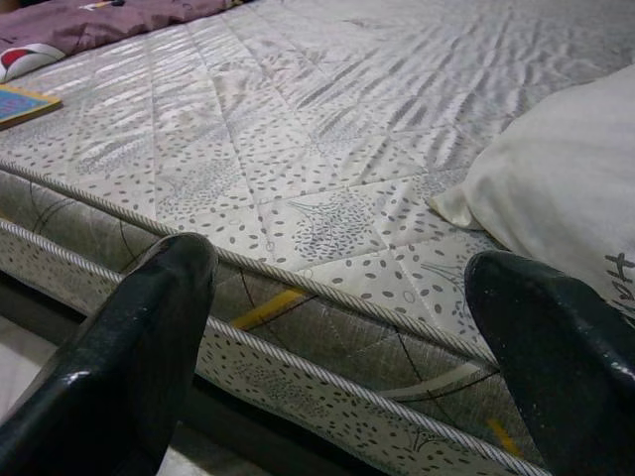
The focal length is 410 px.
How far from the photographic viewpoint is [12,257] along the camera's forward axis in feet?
1.79

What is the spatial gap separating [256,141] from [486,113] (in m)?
0.33

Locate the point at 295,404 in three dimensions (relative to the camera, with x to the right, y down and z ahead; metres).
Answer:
(-0.025, 0.170, 0.404)

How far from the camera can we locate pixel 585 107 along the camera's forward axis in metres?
0.30

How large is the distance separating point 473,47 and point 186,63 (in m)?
0.57

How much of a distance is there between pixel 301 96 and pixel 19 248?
0.44 m

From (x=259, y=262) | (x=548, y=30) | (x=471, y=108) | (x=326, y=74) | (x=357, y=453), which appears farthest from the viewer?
(x=548, y=30)

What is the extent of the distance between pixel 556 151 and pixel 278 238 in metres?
0.23

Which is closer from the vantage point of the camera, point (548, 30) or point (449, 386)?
point (449, 386)

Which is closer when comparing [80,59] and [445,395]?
[445,395]

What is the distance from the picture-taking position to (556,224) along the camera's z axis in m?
0.28

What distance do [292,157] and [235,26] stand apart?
0.64 m

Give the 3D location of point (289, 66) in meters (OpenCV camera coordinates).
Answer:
(-0.055, -0.304, 0.718)

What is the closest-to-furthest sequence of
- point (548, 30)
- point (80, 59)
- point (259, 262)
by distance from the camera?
1. point (259, 262)
2. point (80, 59)
3. point (548, 30)

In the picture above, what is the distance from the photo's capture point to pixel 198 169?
46.1 centimetres

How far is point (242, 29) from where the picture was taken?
0.93 m

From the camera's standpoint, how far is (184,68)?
72.9 cm

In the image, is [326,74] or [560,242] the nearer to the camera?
[560,242]

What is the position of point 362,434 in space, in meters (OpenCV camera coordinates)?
(0.040, 0.187, 0.375)

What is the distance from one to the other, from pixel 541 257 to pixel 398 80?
453 millimetres

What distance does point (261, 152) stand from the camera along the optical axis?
0.49 metres

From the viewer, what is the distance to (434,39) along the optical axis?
841 millimetres

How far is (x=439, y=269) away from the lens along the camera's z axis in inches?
13.28
